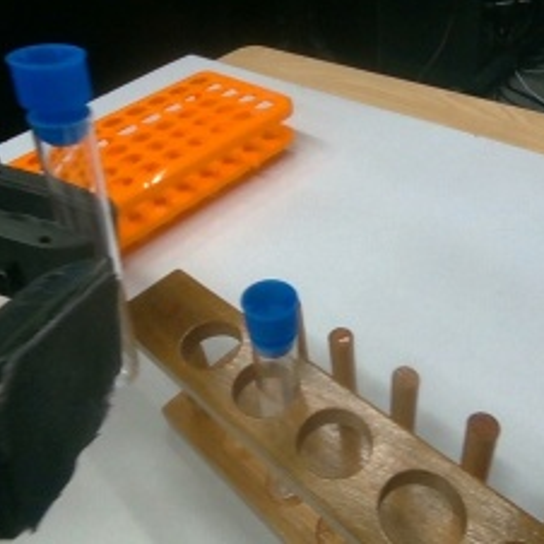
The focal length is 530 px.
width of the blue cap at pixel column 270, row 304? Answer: 1.4 cm
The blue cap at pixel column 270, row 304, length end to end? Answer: 2.2 cm
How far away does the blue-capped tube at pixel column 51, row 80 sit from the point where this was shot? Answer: 11.4 cm
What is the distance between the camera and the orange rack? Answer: 39.2 cm
